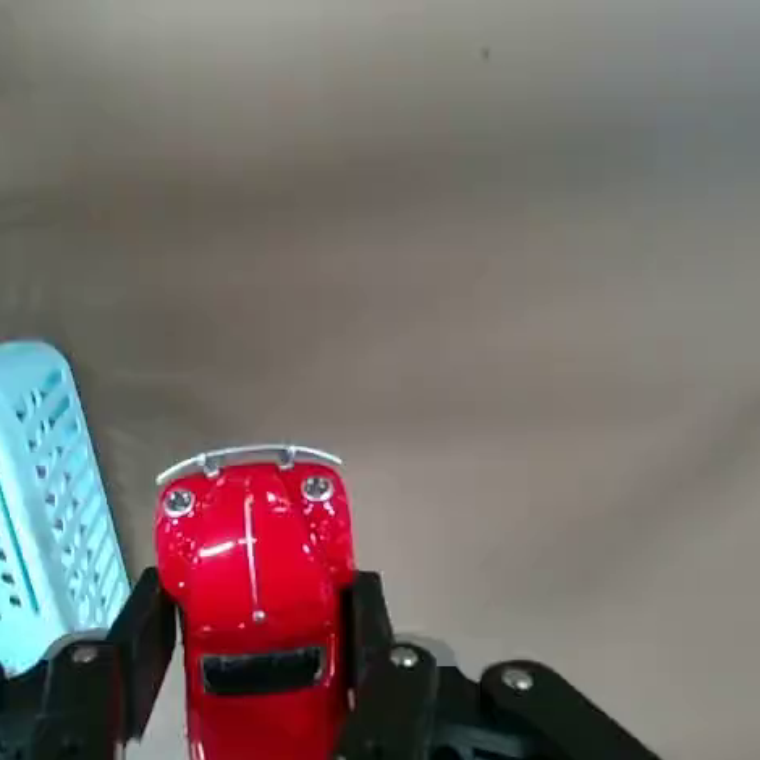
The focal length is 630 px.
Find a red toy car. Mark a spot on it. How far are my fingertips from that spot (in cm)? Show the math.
Where the fingertips would meet: pixel (263, 600), depth ≈ 15.6 cm
Red toy car: pixel (264, 600), depth ≈ 12.7 cm
Ahead = object depth - fingertip depth = 12.7 - 15.6 = -2.9 cm
Right of the fingertips ≈ 0.2 cm
Down from the fingertips ≈ -0.9 cm
Distance = √(ahead² + right² + down²) = √((-2.9)² + 0.2² + (-0.9)²) = 3.0 cm
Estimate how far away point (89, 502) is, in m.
0.436
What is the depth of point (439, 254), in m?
0.429
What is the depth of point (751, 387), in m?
0.458
